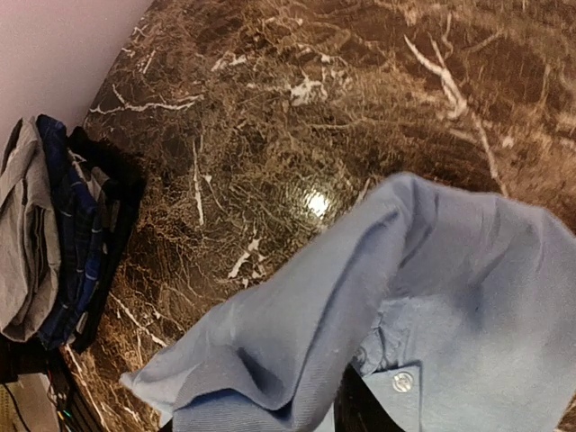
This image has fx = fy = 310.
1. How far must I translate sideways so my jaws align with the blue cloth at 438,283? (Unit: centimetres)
Right 8.3 cm
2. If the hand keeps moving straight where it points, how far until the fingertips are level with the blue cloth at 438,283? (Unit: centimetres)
5.4 cm
